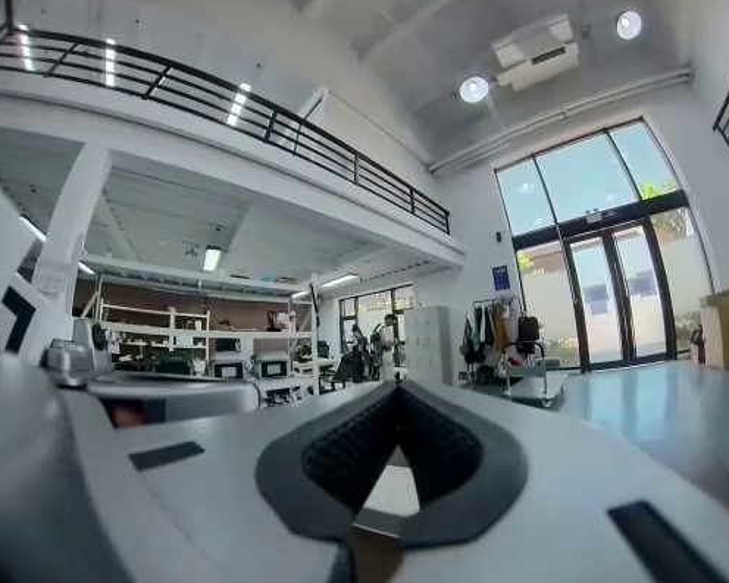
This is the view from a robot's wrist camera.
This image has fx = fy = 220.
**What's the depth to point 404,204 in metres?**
3.8 meters.

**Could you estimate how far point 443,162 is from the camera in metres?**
4.3 meters.

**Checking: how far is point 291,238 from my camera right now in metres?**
3.4 meters.

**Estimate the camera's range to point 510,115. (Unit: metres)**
3.1 meters.

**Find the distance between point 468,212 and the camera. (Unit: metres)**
4.3 meters.

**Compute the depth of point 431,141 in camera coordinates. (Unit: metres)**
4.5 meters.

